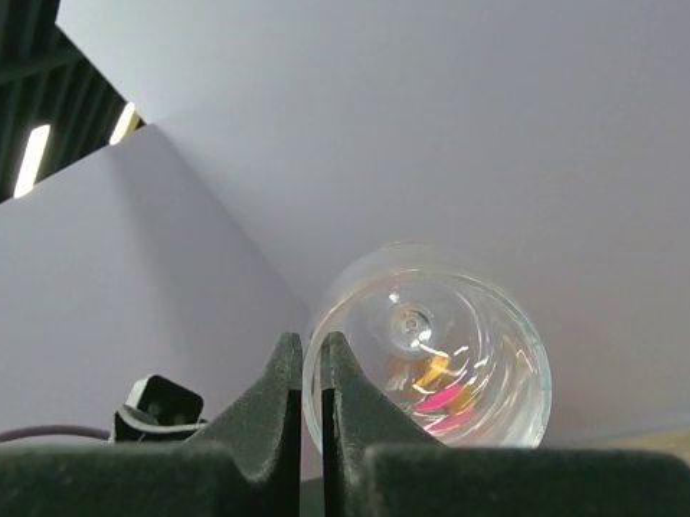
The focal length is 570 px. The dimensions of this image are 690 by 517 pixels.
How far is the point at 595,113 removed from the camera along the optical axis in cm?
67.5

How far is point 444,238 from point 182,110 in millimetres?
549

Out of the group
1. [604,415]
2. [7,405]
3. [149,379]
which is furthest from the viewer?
[604,415]

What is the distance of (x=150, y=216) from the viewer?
1055 mm

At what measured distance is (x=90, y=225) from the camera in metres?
0.991

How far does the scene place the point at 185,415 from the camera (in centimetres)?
34.7

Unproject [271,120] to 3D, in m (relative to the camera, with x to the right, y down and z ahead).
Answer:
(-0.124, -0.230, 0.951)

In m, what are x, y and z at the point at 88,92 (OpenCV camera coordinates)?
(-1.441, -0.930, 3.133)

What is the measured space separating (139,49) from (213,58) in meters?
0.190

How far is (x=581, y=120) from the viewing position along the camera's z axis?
0.687 metres

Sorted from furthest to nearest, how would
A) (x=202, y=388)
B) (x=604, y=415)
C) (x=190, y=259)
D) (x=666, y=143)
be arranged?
1. (x=190, y=259)
2. (x=202, y=388)
3. (x=604, y=415)
4. (x=666, y=143)

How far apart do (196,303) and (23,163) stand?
9.123 ft

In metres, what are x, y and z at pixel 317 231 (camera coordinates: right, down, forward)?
(-0.051, -0.049, 1.029)

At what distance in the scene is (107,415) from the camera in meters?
0.889

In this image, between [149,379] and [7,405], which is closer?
[149,379]

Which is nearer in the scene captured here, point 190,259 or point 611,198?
point 611,198

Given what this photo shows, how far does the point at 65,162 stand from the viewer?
11.614ft

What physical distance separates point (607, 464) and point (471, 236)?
0.841 meters

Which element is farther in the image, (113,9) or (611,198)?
(113,9)

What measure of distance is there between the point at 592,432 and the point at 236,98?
0.807 metres

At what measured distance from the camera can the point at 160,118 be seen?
3.628 ft

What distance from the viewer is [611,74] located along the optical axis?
0.645 meters

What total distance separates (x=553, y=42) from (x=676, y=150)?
182mm
